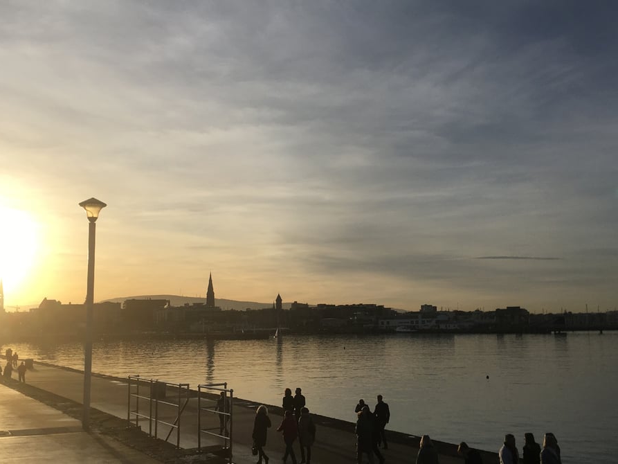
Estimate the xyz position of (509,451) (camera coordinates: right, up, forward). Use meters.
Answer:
(4.31, -4.70, 12.89)

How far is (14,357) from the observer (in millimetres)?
54892

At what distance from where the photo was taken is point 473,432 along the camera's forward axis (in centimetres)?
3831

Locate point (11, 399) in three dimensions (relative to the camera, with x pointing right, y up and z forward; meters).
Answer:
(-13.04, -7.36, 26.29)

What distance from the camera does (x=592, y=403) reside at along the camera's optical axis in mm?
53914

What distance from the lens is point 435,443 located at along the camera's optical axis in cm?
2275

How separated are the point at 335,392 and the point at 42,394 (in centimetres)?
3665

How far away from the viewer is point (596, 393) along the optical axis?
202 feet

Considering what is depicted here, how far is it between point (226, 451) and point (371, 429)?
4.13 m

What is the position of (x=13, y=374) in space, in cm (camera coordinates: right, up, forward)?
(-2151, -1036, 4366)

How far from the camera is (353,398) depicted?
2203 inches

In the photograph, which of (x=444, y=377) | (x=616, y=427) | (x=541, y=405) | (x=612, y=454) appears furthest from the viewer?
(x=444, y=377)

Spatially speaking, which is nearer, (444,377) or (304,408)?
(304,408)

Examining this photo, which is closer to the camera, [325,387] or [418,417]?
[418,417]

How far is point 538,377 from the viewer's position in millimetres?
78708

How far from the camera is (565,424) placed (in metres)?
43.0

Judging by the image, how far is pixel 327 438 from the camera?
73.0 feet

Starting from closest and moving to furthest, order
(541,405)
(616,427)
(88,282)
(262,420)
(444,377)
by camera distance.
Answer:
(262,420)
(88,282)
(616,427)
(541,405)
(444,377)

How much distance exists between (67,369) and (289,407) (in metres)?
40.8

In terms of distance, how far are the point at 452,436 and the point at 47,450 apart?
27601 millimetres

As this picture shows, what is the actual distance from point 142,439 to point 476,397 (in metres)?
45.8

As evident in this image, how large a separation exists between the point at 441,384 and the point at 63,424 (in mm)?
55566
